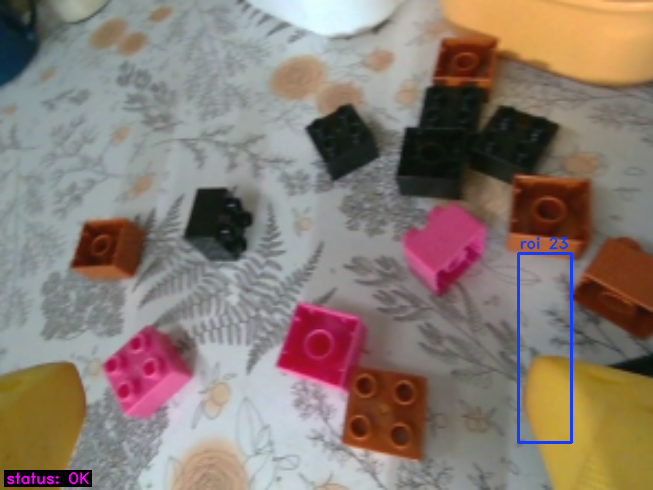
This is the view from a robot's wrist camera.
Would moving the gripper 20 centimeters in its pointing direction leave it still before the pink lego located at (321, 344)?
No.

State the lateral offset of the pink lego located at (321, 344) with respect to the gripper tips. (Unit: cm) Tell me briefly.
1.0 centimeters to the right, approximately.

